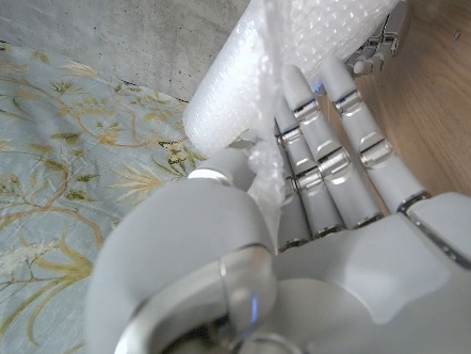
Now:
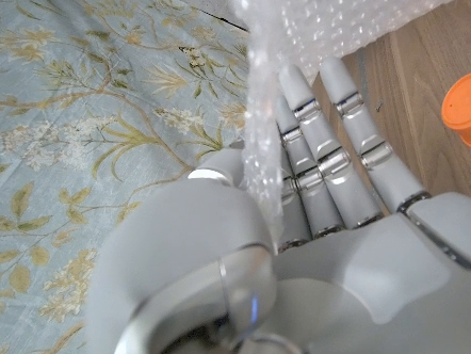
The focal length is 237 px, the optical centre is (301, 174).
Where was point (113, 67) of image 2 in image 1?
[73, 174]
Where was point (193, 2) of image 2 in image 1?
[183, 94]
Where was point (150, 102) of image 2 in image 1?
[111, 214]
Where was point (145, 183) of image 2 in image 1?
[75, 342]
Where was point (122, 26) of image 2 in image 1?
[97, 125]
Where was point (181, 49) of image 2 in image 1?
[161, 144]
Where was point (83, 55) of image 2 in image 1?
[39, 164]
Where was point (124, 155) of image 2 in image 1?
[54, 298]
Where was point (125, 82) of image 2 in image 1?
[83, 191]
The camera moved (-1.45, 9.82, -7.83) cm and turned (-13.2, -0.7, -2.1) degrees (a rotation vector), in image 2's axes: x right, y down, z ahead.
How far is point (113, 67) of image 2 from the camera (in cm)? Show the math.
Same point in image 1: (73, 174)
Lens distortion: small, but non-square pixels can throw off triangulation
Depth by eye ≈ 53.5 cm
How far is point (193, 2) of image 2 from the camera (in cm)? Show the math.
Same point in image 1: (183, 94)
Lens distortion: small, but non-square pixels can throw off triangulation
Depth by eye ≈ 80.7 cm
